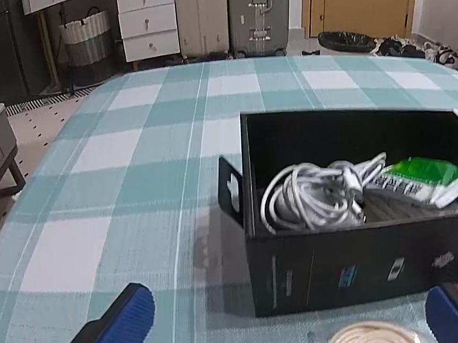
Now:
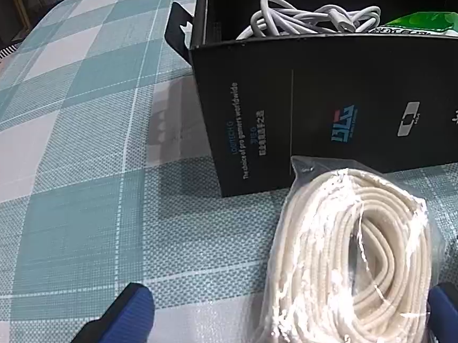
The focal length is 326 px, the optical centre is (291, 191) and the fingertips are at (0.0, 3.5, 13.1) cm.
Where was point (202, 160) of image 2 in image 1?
[240, 286]
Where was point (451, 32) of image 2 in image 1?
[439, 187]
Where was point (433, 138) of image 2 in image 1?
[416, 277]
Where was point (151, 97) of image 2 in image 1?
[194, 221]
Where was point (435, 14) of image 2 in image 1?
[430, 162]
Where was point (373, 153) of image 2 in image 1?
[368, 291]
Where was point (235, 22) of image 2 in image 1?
[267, 167]
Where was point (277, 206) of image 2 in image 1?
[296, 328]
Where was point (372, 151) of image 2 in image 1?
[368, 289]
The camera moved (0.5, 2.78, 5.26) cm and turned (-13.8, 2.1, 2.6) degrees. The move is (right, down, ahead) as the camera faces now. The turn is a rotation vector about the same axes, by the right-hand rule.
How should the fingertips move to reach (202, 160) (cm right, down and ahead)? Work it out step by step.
Match in image 1: (240, 286)
Lens distortion: too large to triangulate
Depth by eye ~ 15.5 cm
Right of the camera = (x - centre x) * depth / focal length = (202 - 291) * 15.5 / 326 = -4.2 cm
Down from the camera = (y - centre y) * depth / focal length = (160 - 191) * 15.5 / 326 = -1.5 cm
Offset = (right, down, depth) - fingertips = (-4.2, -1.5, 15.5) - (0.0, 3.5, 13.1) = (-4.2, -5.0, 2.4) cm
Between the fingers? no
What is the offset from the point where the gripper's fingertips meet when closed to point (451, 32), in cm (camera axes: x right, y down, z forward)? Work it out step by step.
Match in image 1: (439, 187)
Lens distortion: too large to triangulate
Depth by eye ~ 13.6 cm
Right of the camera ~ 8.1 cm
Down from the camera ~ -8.0 cm
Offset = (right, down, depth) - fingertips = (8.1, -8.0, 13.6) - (0.0, 3.5, 13.1) = (8.1, -11.5, 0.5) cm
Between the fingers? no
